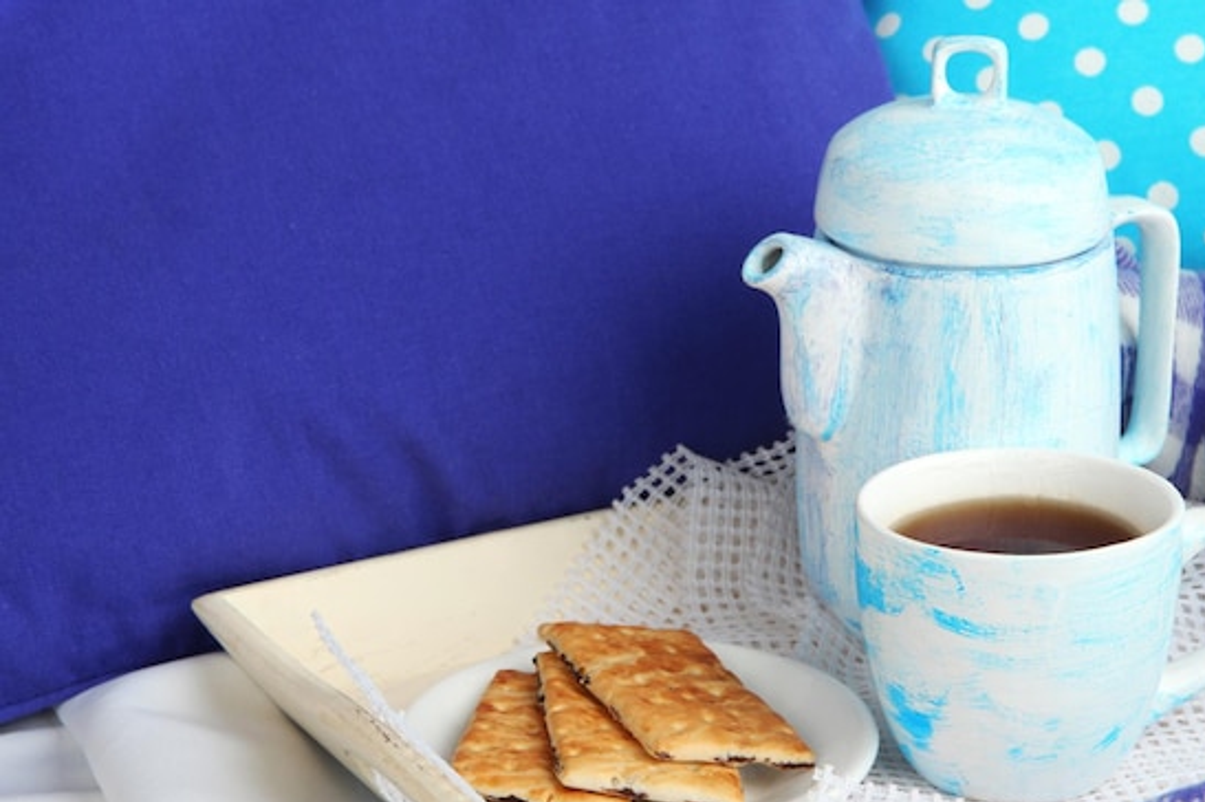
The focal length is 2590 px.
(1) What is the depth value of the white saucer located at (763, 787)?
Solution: Approx. 733mm
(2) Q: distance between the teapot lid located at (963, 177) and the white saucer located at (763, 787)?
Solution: Approx. 182mm
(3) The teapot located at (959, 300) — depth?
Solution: Approx. 746mm
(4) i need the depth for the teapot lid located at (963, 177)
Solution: Approx. 737mm
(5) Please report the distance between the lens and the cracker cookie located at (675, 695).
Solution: Approx. 737mm
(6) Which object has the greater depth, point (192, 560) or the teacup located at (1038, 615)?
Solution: Point (192, 560)
